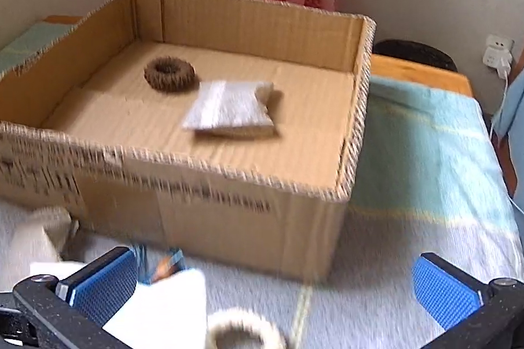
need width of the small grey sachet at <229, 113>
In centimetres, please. 5.8 centimeters
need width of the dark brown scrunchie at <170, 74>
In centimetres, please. 4.7 centimeters
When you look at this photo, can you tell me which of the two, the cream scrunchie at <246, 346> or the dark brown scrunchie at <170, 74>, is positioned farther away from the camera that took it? the dark brown scrunchie
